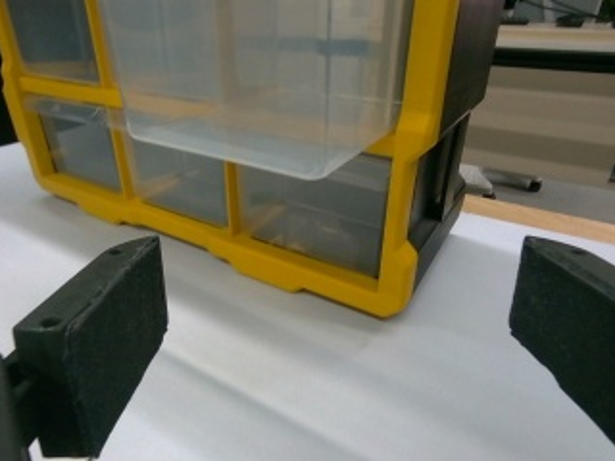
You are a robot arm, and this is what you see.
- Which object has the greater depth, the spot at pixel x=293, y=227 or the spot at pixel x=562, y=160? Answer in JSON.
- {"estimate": "spot at pixel x=562, y=160"}
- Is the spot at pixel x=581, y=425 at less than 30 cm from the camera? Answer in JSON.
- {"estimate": true}
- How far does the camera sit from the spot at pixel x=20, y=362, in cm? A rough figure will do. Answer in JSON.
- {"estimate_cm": 6}
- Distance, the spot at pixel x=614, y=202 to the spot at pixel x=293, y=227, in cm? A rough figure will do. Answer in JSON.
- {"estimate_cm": 200}
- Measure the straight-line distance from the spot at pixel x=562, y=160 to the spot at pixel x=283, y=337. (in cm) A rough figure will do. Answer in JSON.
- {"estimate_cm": 127}
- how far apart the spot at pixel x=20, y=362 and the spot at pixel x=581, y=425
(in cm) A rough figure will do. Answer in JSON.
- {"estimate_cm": 23}
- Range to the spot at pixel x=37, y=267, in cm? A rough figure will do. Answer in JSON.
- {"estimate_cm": 31}
